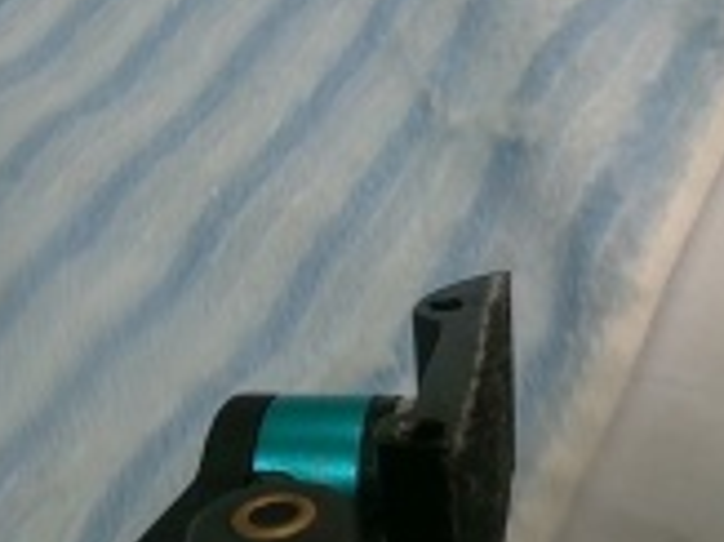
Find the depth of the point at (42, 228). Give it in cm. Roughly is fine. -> 17 cm
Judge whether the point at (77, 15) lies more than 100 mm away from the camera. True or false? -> True
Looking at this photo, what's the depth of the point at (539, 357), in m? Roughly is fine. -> 0.13 m
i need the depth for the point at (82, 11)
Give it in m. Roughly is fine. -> 0.20 m
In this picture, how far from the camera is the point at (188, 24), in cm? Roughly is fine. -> 19 cm
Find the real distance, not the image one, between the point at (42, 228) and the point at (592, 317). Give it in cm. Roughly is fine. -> 9 cm
